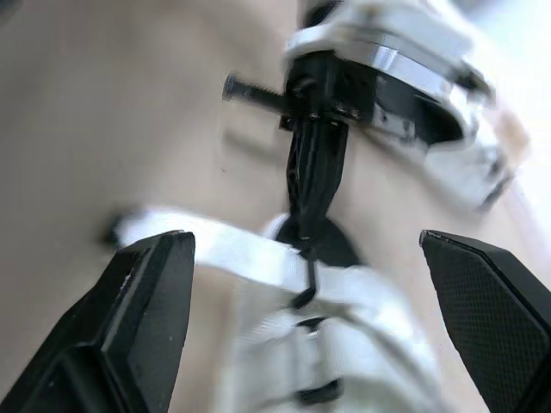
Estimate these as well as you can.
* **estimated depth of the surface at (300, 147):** 7.7 inches
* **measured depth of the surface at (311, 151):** 7.5 inches
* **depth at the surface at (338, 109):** 6.7 inches
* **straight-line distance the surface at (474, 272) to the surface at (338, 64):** 4.8 inches
